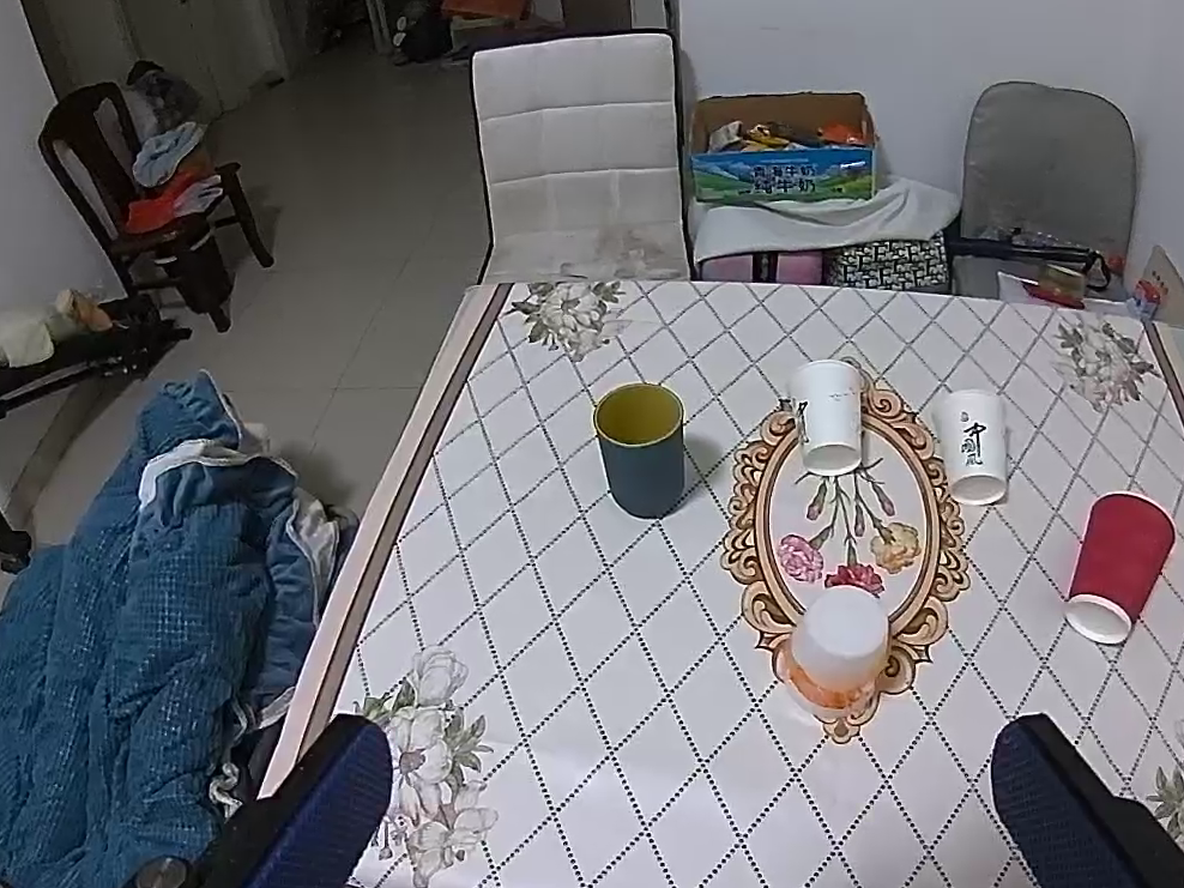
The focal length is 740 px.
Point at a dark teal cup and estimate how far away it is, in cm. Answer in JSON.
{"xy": [640, 451], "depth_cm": 56.9}
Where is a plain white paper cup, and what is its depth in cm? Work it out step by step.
Location: (828, 416)
Opposite edges: (826, 360), (829, 476)
Span in pixels = √((829 − 826)² + (476 − 360)²) = 116 px
True span ≈ 10.8 cm
Distance = focal length × true span ÷ span in pixels = 740 × 10.8 ÷ 116 = 68.9 cm
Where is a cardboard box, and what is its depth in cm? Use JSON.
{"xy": [784, 152], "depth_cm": 120.3}
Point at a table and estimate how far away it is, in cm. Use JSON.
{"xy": [562, 651], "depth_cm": 57.4}
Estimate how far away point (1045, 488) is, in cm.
65.6
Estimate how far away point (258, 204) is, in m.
2.601
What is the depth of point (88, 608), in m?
0.909
